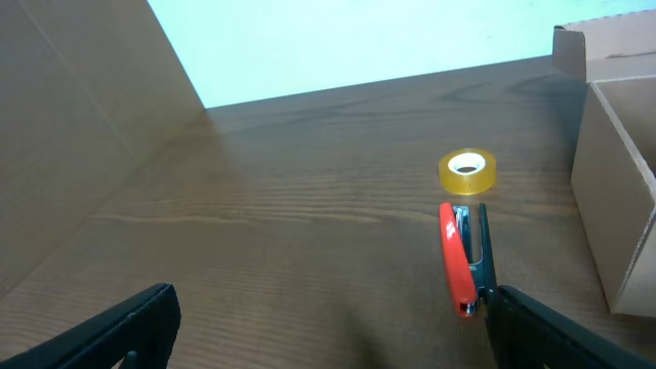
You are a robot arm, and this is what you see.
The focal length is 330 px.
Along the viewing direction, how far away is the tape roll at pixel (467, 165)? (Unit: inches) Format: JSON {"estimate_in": 13.5}
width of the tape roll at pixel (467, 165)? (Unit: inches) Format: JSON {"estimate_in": 2.1}
